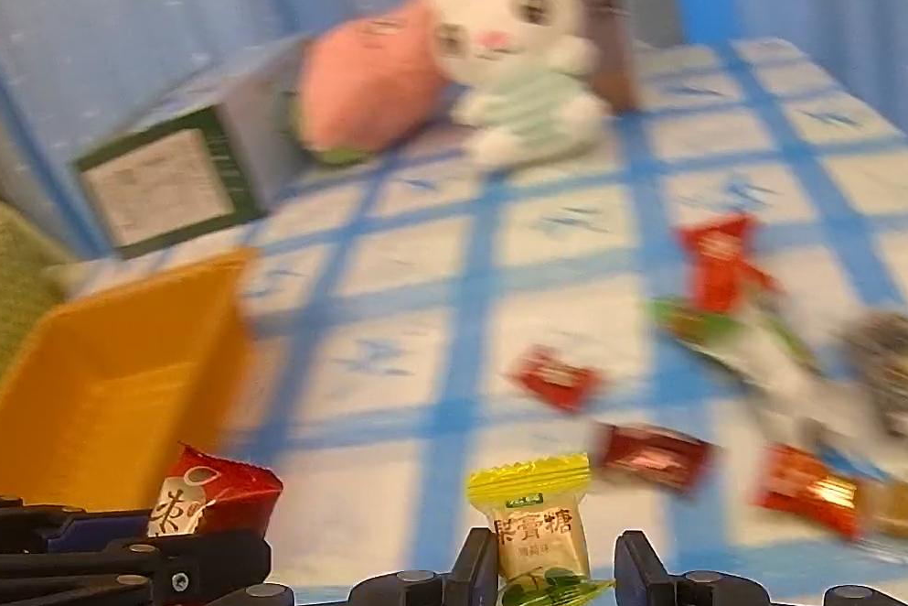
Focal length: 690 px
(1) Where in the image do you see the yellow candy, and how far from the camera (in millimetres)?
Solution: 536,538, 146 mm
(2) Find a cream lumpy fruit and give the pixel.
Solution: No cream lumpy fruit visible
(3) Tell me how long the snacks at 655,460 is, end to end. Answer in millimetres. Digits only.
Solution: 54
